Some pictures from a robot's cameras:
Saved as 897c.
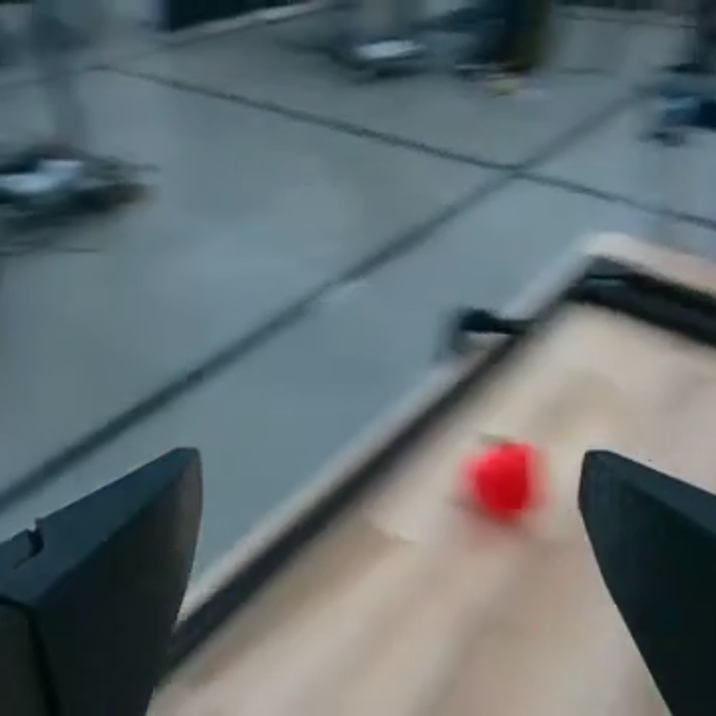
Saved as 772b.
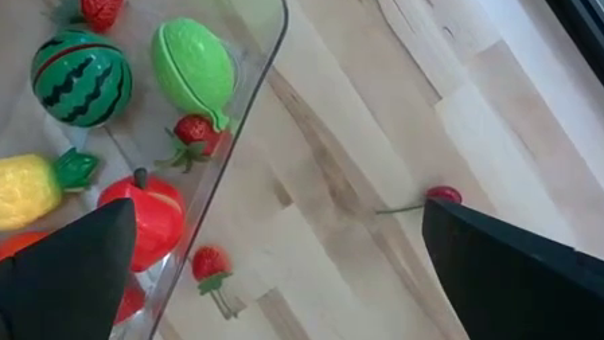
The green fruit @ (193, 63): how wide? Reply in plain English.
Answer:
Side to side, the width of the green fruit @ (193, 63) is about 0.068 metres.
